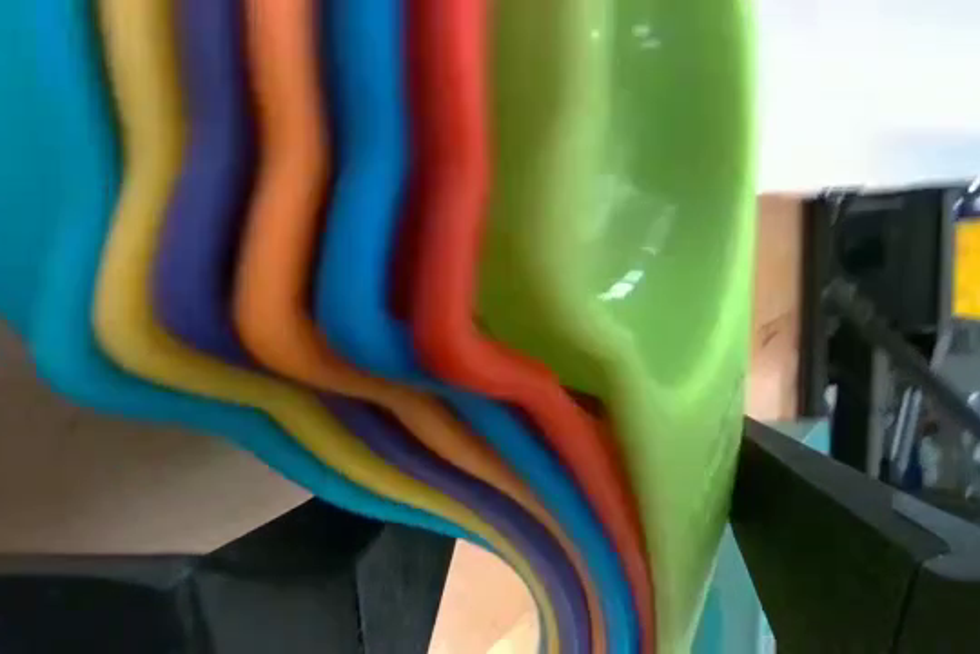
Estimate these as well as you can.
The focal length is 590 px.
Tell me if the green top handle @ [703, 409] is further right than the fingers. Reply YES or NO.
YES
